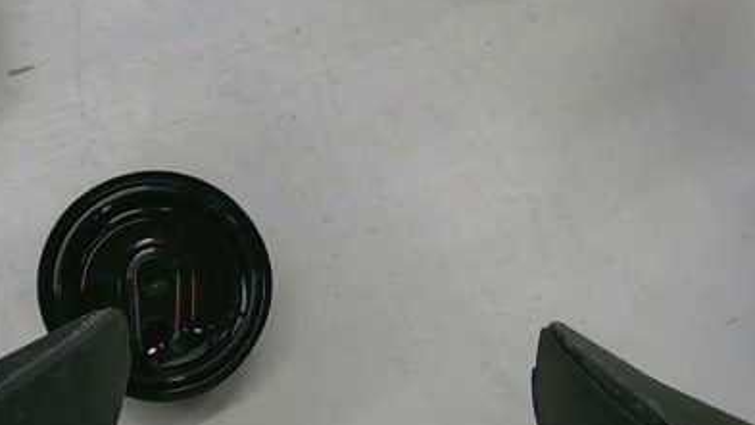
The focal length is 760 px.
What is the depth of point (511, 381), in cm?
38.8
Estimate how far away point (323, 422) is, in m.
0.36
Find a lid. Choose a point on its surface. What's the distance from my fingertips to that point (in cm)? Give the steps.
Where the fingertips would meet: pixel (327, 334), depth ≈ 14.9 cm
Lid: pixel (154, 247), depth ≈ 31.4 cm
Forward = object depth − fingertip depth = 31.4 − 14.9 = 16.5 cm
Right of the fingertips ≈ -7.8 cm
Down from the fingertips ≈ -1.7 cm
Total distance = √(forward² + right² + down²) = √(16.5² + (-7.8)² + (-1.7)²) = 18.3 cm
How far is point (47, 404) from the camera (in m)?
0.11
